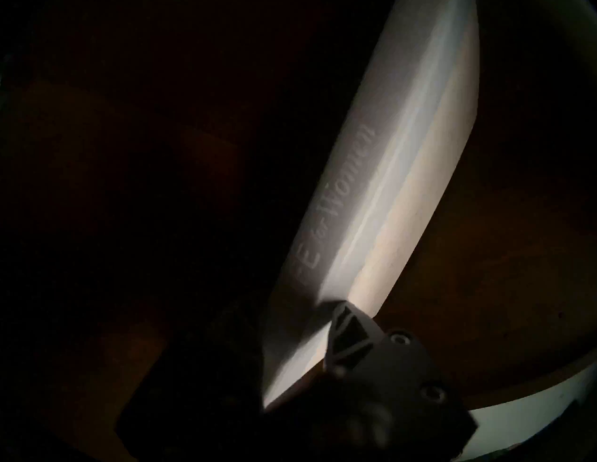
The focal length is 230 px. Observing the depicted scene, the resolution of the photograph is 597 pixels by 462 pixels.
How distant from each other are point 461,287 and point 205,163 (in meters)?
0.270

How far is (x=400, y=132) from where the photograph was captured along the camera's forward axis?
0.267 ft

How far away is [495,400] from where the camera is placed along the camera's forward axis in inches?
7.04

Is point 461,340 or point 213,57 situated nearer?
point 213,57

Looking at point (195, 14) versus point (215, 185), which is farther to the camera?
point (215, 185)

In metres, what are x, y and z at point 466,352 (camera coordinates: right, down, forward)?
(0.178, 0.129, 0.213)

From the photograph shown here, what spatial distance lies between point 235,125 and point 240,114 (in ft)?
0.035

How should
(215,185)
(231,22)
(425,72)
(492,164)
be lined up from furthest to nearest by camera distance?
(492,164) > (215,185) > (231,22) > (425,72)

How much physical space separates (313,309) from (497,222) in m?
0.231

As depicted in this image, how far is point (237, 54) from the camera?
0.117 metres

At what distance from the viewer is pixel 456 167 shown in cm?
23.9

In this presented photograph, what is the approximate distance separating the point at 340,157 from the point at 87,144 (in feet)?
0.410

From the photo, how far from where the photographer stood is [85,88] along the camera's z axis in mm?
97

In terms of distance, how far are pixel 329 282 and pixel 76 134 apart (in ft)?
0.472

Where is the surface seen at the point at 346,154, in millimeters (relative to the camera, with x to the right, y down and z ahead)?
(19, -30, 88)

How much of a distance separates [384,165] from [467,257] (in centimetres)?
21.0

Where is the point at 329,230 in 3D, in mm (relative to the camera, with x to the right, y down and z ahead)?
(13, 0, 92)

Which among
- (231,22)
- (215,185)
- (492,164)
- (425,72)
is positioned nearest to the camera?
(425,72)

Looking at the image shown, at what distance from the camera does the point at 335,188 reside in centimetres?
9.0

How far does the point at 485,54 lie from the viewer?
0.480 feet

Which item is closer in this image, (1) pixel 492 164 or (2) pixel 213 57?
(2) pixel 213 57

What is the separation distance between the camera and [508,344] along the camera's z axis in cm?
18.8

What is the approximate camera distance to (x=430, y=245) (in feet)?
0.822
